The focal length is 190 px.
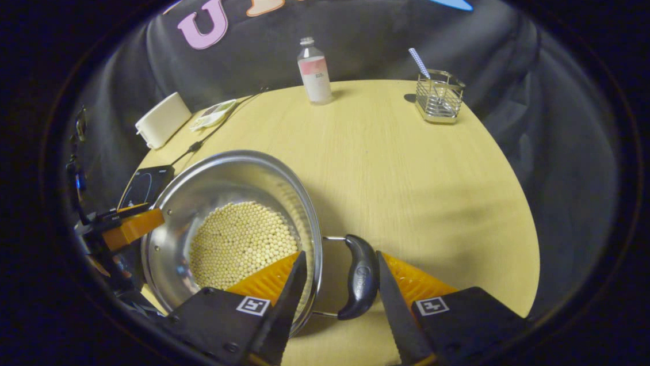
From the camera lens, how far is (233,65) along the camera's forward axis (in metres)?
0.48

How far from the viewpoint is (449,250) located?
0.17 m

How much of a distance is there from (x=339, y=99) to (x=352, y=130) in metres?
0.16

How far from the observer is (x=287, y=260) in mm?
131

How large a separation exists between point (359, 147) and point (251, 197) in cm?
19.2

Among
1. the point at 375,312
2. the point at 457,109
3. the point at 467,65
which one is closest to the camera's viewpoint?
the point at 375,312

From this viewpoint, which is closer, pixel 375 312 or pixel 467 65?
pixel 375 312

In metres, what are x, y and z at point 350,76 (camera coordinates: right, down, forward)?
(0.073, -0.385, 0.496)

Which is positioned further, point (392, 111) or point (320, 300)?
point (392, 111)

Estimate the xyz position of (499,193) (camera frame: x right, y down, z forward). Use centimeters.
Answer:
(26.8, 2.0, 19.1)

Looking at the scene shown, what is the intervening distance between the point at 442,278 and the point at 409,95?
1.488 feet

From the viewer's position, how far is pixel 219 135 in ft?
1.40

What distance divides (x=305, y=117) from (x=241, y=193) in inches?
9.60

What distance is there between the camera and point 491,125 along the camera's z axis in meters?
0.48

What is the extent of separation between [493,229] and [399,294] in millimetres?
204

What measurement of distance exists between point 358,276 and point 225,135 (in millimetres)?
467

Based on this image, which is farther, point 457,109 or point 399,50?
point 399,50

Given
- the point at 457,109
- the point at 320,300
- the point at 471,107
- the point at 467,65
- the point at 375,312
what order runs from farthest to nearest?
the point at 471,107 → the point at 467,65 → the point at 457,109 → the point at 320,300 → the point at 375,312

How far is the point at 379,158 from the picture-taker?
277 mm

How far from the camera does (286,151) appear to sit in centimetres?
32.8

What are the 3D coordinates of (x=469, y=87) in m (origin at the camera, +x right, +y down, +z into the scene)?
(0.469, -0.363, 0.393)

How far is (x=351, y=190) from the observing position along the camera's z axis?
0.25m

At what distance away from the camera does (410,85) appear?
43.5 centimetres
